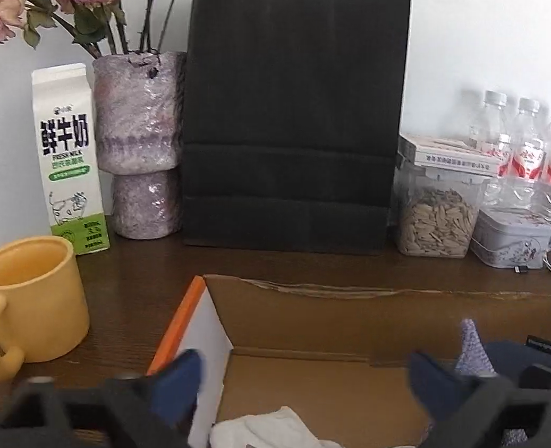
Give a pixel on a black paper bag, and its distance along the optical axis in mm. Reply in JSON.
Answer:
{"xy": [294, 115], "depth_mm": 441}

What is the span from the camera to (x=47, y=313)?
0.889 ft

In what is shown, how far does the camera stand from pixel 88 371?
0.905ft

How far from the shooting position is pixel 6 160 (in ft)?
1.920

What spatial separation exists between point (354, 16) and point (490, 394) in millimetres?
422

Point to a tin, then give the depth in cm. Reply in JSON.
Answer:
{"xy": [511, 237], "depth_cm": 44.6}

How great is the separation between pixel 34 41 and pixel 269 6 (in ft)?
0.905

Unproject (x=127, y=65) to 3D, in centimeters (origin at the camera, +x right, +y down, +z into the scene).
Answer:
(-17.1, -18.4, 41.0)

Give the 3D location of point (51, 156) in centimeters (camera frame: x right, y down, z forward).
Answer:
(-25.8, -8.1, 40.0)

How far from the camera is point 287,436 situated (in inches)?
8.56

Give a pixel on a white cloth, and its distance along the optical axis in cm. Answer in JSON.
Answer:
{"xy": [272, 437], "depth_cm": 21.7}

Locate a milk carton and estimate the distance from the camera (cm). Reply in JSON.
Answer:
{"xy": [68, 163], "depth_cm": 41.4}

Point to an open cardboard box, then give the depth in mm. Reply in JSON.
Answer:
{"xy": [395, 298], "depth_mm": 275}

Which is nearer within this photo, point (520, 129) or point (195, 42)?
point (195, 42)

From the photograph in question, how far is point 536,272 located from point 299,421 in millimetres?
409

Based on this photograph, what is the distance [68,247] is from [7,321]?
0.278 feet

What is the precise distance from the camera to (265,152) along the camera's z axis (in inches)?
17.94

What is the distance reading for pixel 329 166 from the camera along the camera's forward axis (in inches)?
17.91

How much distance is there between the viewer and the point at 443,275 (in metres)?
0.443

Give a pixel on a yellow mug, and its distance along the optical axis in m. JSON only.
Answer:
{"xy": [33, 301], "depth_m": 0.259}

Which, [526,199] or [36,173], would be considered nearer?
[526,199]

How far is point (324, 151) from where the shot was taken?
45.1 cm

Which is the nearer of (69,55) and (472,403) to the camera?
(472,403)
